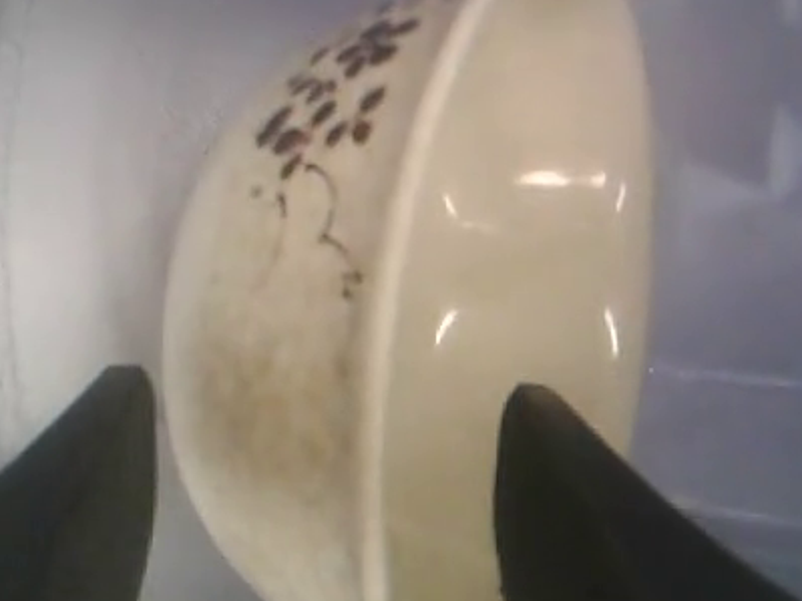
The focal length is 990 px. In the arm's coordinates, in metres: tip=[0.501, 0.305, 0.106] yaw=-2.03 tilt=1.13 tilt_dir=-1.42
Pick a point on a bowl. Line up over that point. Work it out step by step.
Bowl: at (513, 202)
Where the gripper would land: (262, 478)
Error right in the picture: about 0.070 m
Error up in the picture: about 0.048 m
Picture right, in the arm's axes = (cos(yaw), sin(yaw)) = (cos(-2.03), sin(-2.03)) = (-0.443, -0.896)
Picture up, in the arm's axes = (-sin(yaw), cos(yaw)) = (0.896, -0.443)
Move = error right * picture right + error up * picture up = 0.070 * (-0.443, -0.896) + 0.048 * (0.896, -0.443) = (0.012, -0.084) m
Target = tip + move = (0.501, 0.305) + (0.012, -0.084) = (0.513, 0.221) m
Length of the move = sqrt(0.012^2 + (-0.084)^2) = 0.085 m
Already lined up (within 0.02 m)? 0.085 >= 0.02, so no
